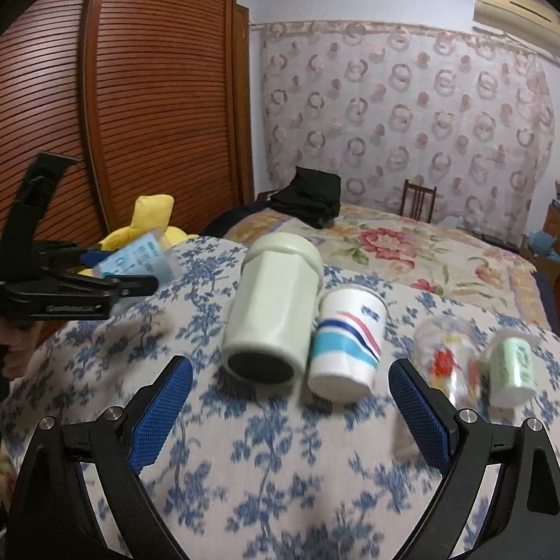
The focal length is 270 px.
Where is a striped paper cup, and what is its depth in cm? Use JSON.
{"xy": [347, 344], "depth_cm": 19.5}
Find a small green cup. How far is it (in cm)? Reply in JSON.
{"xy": [511, 370], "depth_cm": 16.8}
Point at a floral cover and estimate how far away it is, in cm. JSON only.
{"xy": [418, 254], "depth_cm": 95.6}
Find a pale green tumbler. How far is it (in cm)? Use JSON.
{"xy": [272, 310], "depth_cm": 20.4}
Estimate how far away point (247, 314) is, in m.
0.201
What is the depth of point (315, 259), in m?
0.265
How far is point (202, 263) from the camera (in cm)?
39.7
